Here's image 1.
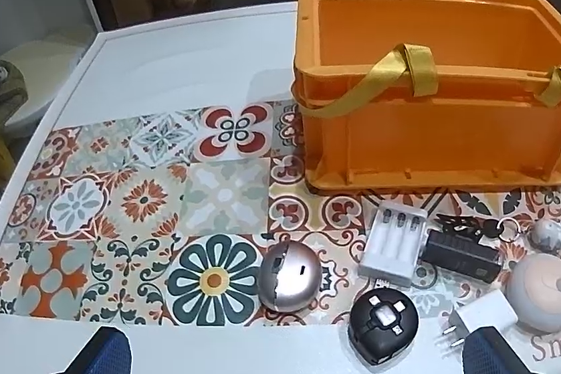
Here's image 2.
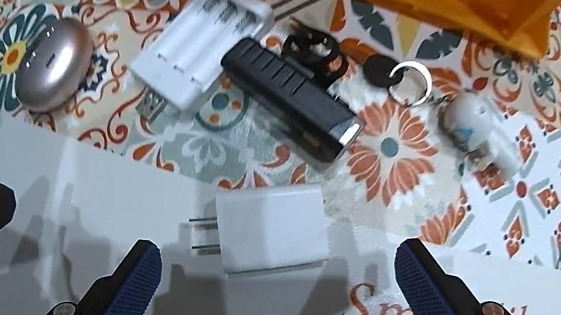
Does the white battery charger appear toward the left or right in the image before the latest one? Right.
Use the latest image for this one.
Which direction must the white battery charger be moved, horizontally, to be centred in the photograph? Right.
